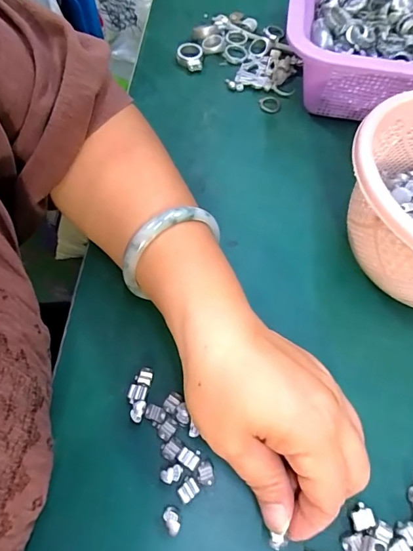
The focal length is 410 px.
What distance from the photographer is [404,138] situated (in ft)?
0.954

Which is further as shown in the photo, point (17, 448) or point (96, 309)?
point (96, 309)

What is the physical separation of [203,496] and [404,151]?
26.7cm

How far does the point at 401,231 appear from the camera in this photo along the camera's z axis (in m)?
0.213

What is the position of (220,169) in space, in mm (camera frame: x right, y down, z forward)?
(12, -92, 346)

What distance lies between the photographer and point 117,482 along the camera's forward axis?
24.5 cm

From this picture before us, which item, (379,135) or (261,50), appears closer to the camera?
(379,135)

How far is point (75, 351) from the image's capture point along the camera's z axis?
27.6 cm

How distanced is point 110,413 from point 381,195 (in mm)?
203

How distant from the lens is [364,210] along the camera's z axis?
25.2cm

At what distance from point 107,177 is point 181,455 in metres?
0.169

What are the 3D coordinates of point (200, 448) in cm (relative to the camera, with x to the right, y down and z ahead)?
(-0.4, 9.8, 24.6)

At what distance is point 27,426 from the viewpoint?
199 millimetres

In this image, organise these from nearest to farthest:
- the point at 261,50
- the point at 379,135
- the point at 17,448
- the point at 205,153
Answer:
the point at 17,448, the point at 379,135, the point at 205,153, the point at 261,50

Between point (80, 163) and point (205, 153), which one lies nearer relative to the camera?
point (80, 163)

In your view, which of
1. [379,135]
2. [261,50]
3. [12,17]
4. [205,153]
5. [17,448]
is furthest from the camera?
[261,50]

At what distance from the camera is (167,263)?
0.234 metres

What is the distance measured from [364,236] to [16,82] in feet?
0.749

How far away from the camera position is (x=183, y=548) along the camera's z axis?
0.232m

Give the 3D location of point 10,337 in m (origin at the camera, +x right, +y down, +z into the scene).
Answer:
(-0.095, 0.029, 0.198)

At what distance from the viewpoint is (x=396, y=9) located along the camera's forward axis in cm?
38.3

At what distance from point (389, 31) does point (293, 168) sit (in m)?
0.184

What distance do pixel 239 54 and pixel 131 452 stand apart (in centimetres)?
37.2
